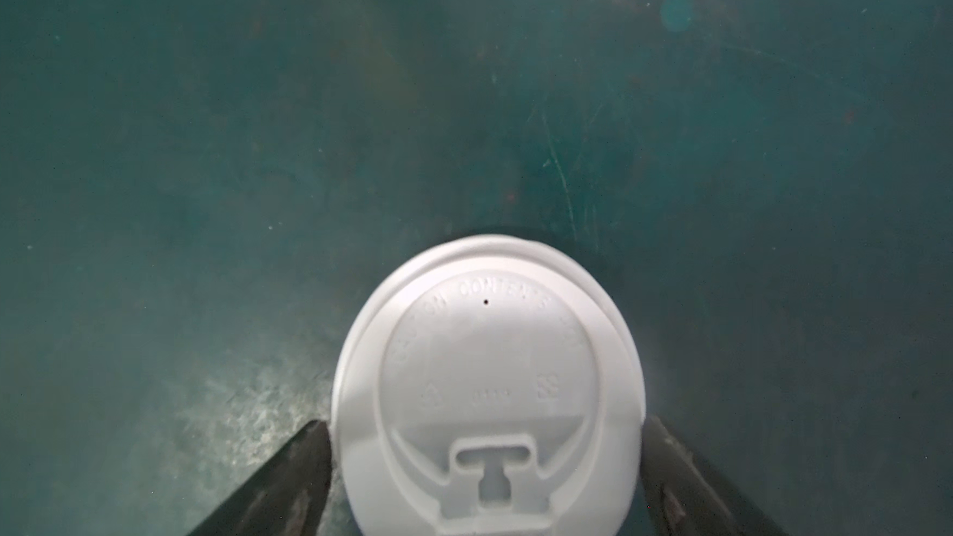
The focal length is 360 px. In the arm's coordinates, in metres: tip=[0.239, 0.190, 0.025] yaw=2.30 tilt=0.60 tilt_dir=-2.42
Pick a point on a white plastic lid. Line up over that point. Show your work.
White plastic lid: at (489, 368)
Where the gripper would land: (474, 441)
Gap right in the picture ≈ 0.005 m
Gap up in the picture ≈ 0.017 m
Picture right, in the arm's axes = (cos(yaw), sin(yaw)) = (cos(2.30), sin(2.30)) = (-0.666, 0.746)
Picture up, in the arm's axes = (-sin(yaw), cos(yaw)) = (-0.746, -0.666)
Move = gap right × picture right + gap up × picture up = 0.005 × (-0.666, 0.746) + 0.017 × (-0.746, -0.666) = (-0.016, -0.008) m
Goal = tip + move = (0.239, 0.190) + (-0.016, -0.008) = (0.223, 0.182) m
Length of the move = √((-0.016)² + (-0.008)²) = 0.018 m
Lined up before the move (within 0.02 m)? 0.018 < 0.02, so yes
